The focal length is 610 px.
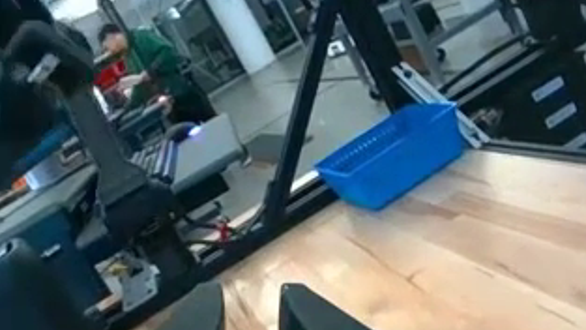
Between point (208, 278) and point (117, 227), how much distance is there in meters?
0.136

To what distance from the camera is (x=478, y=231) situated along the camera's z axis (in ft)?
1.809

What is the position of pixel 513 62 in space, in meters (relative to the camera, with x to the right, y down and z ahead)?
(0.288, -0.134, 0.873)

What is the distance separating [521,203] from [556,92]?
35.1 centimetres

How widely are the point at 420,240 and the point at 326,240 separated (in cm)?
13.4

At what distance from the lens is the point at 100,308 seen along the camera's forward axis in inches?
32.37

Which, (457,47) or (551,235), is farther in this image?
(457,47)

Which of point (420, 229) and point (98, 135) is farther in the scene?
point (98, 135)

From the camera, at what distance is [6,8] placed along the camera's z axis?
51.0 cm

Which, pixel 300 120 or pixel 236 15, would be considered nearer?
pixel 300 120

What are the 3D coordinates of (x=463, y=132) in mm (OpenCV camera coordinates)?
(190, -36, 734)

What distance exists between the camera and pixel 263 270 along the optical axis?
27.78 inches

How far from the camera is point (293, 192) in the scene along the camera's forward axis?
833 millimetres

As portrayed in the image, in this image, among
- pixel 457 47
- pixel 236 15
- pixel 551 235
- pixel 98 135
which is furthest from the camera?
pixel 236 15

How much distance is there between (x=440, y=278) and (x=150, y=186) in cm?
36.8

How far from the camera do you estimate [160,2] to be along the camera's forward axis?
489.6 centimetres

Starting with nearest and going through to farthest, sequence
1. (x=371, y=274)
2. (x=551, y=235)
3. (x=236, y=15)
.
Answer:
(x=551, y=235) → (x=371, y=274) → (x=236, y=15)

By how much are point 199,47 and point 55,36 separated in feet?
15.434

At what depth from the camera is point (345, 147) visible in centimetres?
79.3

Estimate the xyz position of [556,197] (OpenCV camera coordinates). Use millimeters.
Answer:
(214, 28, 538)

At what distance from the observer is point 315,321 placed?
8.8 centimetres

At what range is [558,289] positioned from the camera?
1.400ft

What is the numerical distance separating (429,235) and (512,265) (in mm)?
115
